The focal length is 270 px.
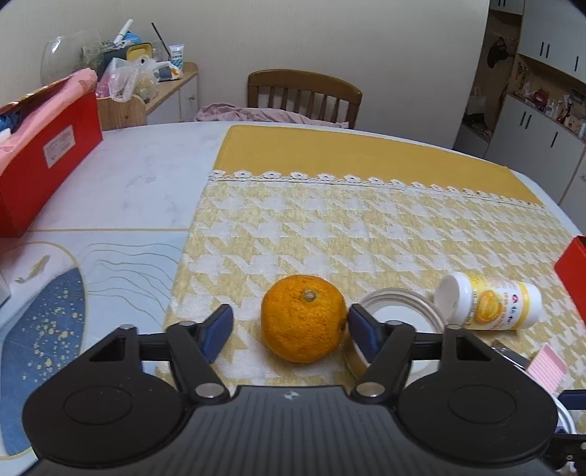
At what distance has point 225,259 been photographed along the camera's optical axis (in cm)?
22.9

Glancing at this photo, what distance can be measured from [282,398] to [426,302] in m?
0.164

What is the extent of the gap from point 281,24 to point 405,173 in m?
0.872

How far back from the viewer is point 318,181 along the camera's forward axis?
0.334m

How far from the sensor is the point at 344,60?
0.930 metres

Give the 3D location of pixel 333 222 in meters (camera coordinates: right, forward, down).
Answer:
(0.044, 0.279, -0.023)

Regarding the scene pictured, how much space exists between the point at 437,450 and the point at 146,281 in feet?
0.740

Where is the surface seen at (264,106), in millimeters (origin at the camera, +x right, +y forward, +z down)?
(-108, 1035, -568)

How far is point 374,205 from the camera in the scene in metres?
0.310

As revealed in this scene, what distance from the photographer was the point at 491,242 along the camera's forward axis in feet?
0.948

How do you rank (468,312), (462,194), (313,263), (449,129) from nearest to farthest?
1. (468,312)
2. (313,263)
3. (462,194)
4. (449,129)

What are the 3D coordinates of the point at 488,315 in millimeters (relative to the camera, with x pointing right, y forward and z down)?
(152, 166, 55)

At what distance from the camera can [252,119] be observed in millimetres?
859

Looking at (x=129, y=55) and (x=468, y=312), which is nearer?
(x=468, y=312)

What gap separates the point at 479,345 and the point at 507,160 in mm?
2766

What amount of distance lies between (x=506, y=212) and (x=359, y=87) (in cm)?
90.9

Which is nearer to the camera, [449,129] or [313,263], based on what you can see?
[313,263]

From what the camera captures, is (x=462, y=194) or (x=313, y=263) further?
(x=462, y=194)

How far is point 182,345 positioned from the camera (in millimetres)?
82

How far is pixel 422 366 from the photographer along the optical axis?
0.471 ft

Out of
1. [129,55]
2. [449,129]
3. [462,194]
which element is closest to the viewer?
[462,194]

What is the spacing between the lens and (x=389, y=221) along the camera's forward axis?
0.292 metres

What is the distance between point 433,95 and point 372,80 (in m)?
0.333
